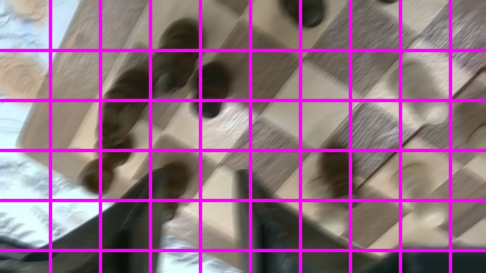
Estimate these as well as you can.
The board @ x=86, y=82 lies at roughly 17.9 centimeters from the camera.
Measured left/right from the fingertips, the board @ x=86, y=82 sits 4.8 centimeters to the left.
